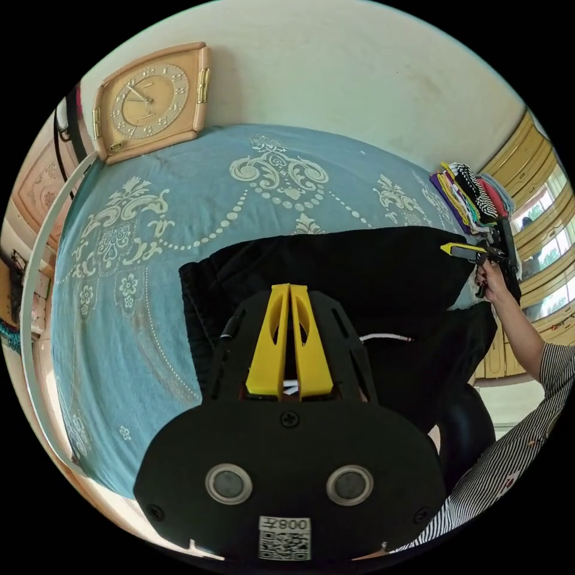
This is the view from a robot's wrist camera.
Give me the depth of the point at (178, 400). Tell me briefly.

It's about 14.5 cm away.

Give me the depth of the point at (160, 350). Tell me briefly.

It's about 15.9 cm away.

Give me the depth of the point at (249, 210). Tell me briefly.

It's about 24.9 cm away.

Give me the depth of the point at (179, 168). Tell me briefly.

It's about 25.0 cm away.

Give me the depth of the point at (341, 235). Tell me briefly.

It's about 26.1 cm away.

